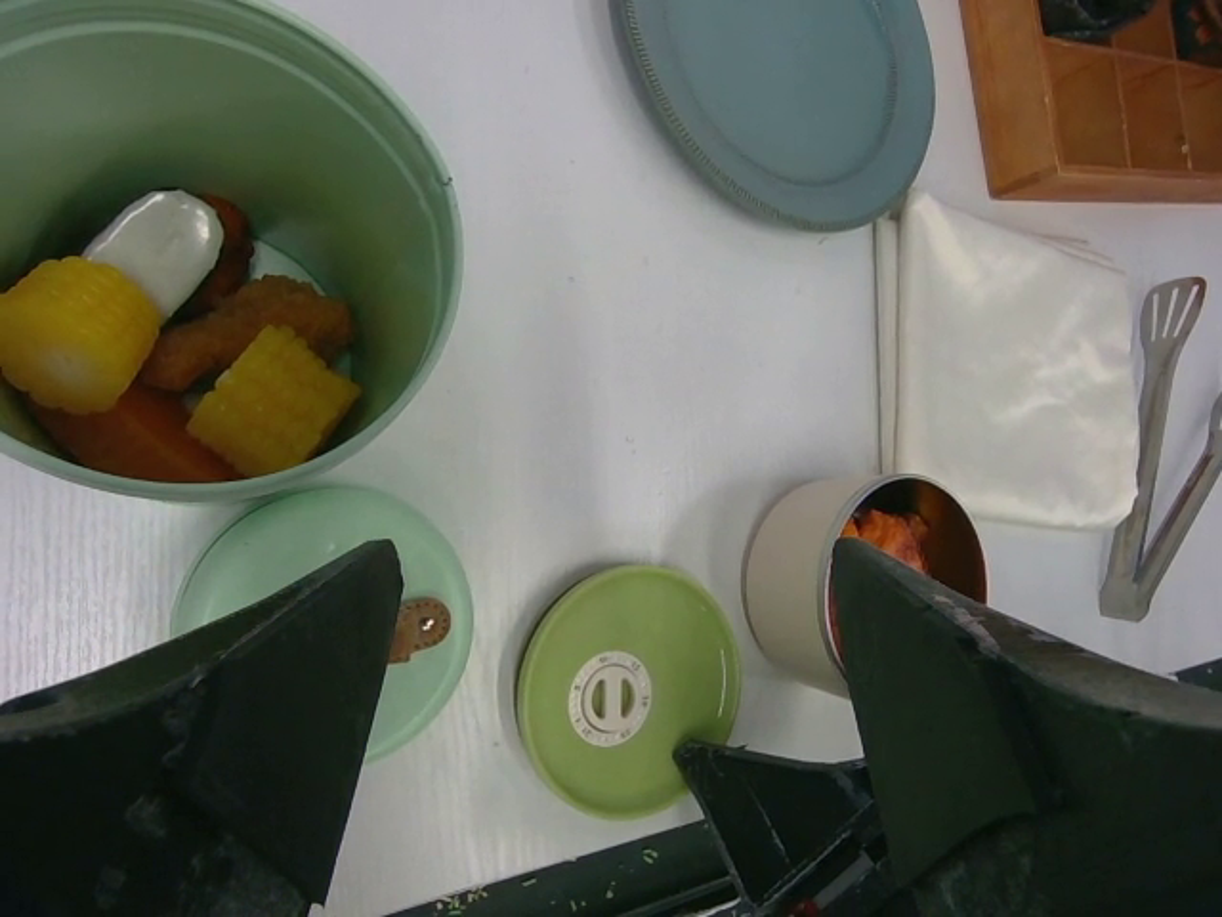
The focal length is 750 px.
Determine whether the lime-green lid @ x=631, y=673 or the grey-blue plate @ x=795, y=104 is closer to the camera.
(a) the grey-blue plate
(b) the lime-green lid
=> (b) the lime-green lid
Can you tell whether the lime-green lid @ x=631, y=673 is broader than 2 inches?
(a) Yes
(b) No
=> (a) Yes
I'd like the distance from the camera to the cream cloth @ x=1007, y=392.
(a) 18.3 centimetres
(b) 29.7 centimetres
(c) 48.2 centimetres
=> (c) 48.2 centimetres
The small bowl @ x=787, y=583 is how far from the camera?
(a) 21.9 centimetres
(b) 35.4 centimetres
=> (b) 35.4 centimetres
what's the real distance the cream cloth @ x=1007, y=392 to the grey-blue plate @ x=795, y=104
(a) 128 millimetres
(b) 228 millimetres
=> (b) 228 millimetres
